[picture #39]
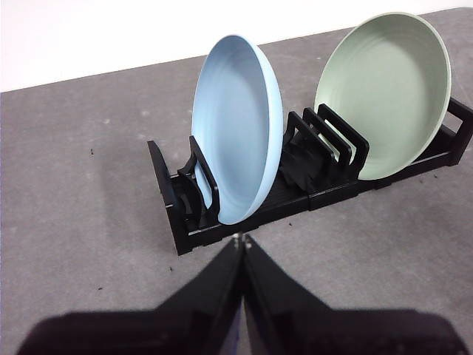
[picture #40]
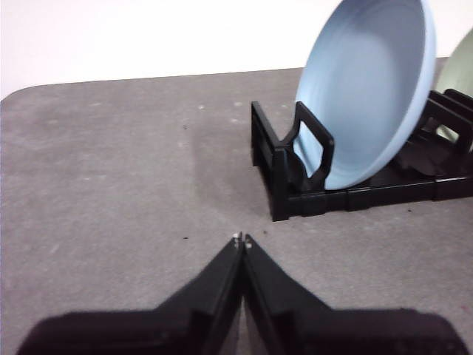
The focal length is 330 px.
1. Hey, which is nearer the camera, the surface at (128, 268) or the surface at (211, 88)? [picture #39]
The surface at (128, 268).
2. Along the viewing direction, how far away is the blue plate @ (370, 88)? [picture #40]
About 12.8 inches.
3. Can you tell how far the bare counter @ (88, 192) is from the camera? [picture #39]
About 17.8 inches.
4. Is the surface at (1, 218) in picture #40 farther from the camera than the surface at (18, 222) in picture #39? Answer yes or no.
No.
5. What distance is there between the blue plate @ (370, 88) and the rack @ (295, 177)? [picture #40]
About 4.4 inches.
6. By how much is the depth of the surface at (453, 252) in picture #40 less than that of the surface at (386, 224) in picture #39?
4.5 inches.
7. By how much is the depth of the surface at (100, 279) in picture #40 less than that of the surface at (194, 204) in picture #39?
5.5 inches.
